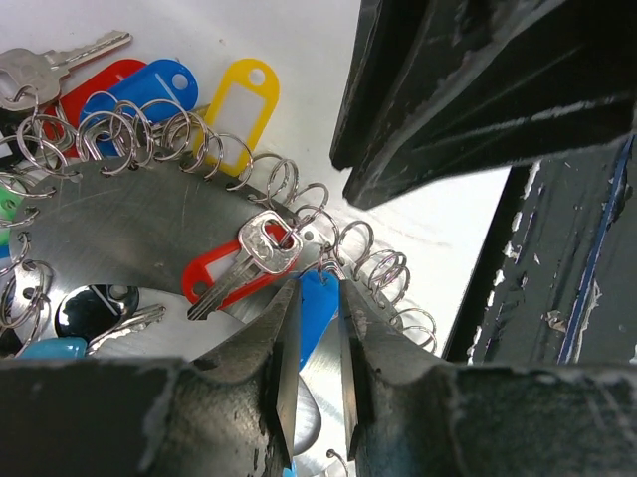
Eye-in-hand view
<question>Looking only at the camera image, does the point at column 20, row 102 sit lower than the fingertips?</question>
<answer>No</answer>
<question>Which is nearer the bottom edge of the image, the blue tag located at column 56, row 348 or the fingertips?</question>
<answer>The blue tag located at column 56, row 348</answer>
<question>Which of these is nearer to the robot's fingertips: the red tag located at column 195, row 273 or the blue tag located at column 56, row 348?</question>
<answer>The red tag</answer>
